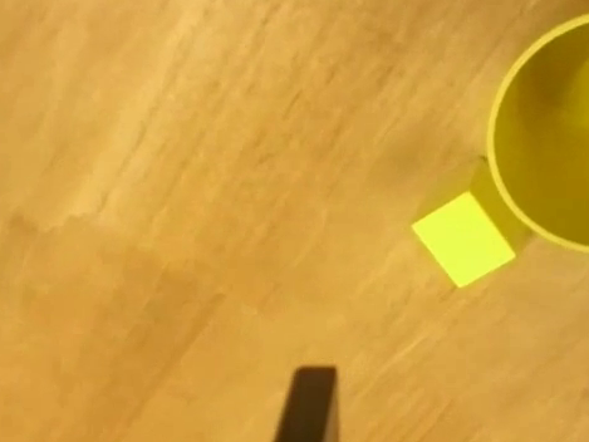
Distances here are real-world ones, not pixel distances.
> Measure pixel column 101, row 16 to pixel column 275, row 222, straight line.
Roughly 10.6 centimetres.
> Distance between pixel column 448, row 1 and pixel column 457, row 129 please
Roughly 5.0 centimetres.
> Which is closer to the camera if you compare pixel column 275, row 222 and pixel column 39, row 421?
Pixel column 275, row 222.
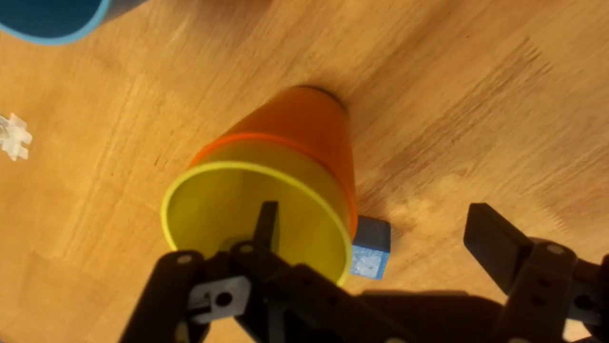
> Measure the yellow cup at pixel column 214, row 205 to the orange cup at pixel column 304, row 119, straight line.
Roughly 6.6 centimetres.
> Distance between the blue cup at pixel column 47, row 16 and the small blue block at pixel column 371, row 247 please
Roughly 20.3 centimetres.
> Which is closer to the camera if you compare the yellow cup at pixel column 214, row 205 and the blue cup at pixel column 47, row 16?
The blue cup.
